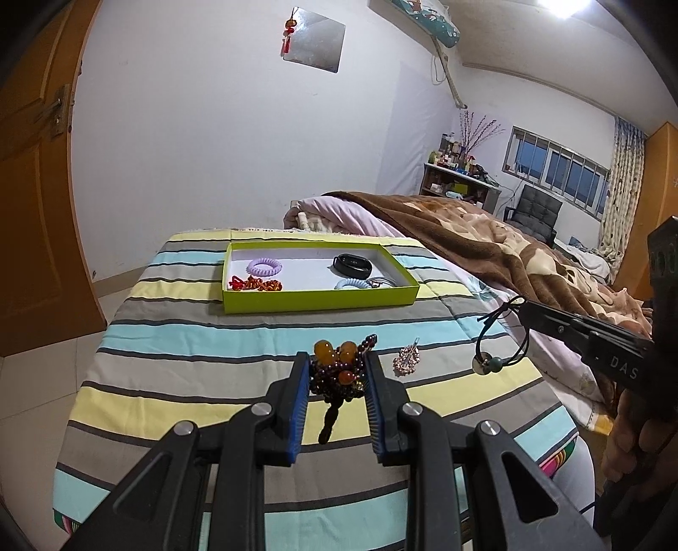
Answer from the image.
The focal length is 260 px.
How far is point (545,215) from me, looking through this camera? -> ~177.5 cm
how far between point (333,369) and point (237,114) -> ~140.3 cm
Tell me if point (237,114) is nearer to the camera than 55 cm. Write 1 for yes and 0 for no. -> 0
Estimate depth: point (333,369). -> ~11.3 cm
